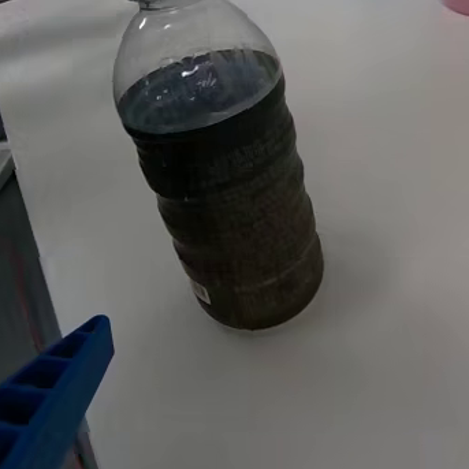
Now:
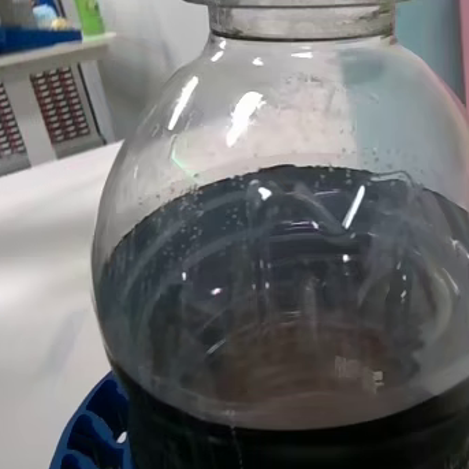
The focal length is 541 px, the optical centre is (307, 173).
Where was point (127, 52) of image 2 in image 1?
out of view
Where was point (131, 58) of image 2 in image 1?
out of view
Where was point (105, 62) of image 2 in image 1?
out of view
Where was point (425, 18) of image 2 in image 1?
out of view
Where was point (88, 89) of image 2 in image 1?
out of view
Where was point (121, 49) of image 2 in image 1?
out of view
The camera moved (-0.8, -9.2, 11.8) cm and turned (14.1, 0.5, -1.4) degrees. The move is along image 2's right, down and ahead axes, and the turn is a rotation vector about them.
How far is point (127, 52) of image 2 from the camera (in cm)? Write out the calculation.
Match in image 1: out of view, so can't triangulate
Estimated depth ≈ 201.6 cm
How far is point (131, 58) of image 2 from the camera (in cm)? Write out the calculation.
Match in image 1: out of view, so can't triangulate
Estimated depth ≈ 200.7 cm
